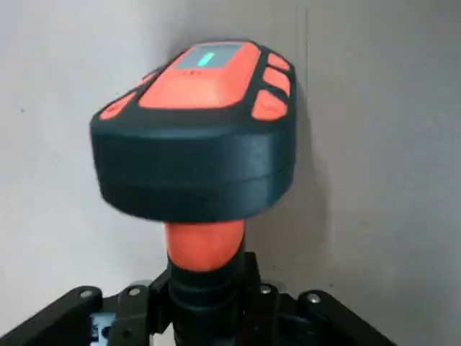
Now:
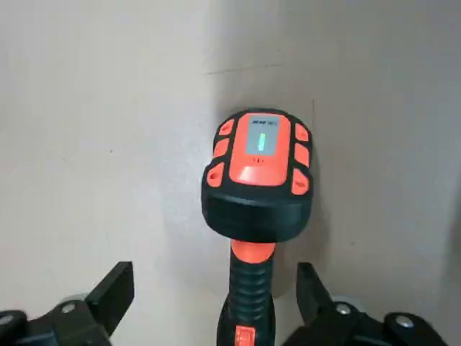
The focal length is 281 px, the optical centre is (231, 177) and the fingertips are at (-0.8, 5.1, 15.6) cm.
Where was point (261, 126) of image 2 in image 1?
[213, 49]
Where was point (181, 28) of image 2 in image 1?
out of view
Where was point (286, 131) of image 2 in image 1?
[251, 53]
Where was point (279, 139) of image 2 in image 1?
[236, 57]
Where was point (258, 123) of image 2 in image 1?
[209, 47]
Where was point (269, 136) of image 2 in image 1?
[220, 54]
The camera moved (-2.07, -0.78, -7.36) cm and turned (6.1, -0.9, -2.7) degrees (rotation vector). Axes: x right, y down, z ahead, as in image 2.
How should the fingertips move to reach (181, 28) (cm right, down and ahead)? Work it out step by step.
Match in image 1: out of view, so can't triangulate
Depth: about 21.9 cm
Right of the camera = (x - centre x) * depth / focal length = (181 - 231) * 21.9 / 281 = -3.9 cm
Down from the camera = (y - centre y) * depth / focal length = (28 - 177) * 21.9 / 281 = -11.6 cm
Offset = (right, down, depth) - fingertips = (-3.9, -11.6, 21.9) - (-0.8, 5.1, 15.6) = (-3.1, -16.7, 6.3) cm
Is that point where the fingertips would close? no
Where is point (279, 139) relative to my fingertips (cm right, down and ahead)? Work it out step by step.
Match in image 1: (236, 57)
Lens distortion: small
With the camera's turn undone = (236, 57) rotated by (-6.1, 0.9, 2.7) degrees = (245, 91)
Parallax in y = 91 - 139 = -48 px
Pixels from centre = 91 - 177 = -86 px
Depth = (focal length * move down - pixels from centre * move ahead) / parallax = (281 * (-0.78) - (-86) * (-7.36)) / (-48) = (-219.18 - 632.96) / (-48) = -852.14 / (-48) = 17.8 cm
Right of the camera = (x - centre x) * depth / focal length = (279 - 231) * 17.8 / 281 = 3.0 cm
Down from the camera = (y - centre y) * depth / focal length = (139 - 177) * 17.8 / 281 = -2.4 cm
Offset = (right, down, depth) - fingertips = (3.0, -2.4, 17.8) - (-0.8, 5.1, 15.6) = (3.8, -7.5, 2.2) cm
Is that point where the fingertips would close? no
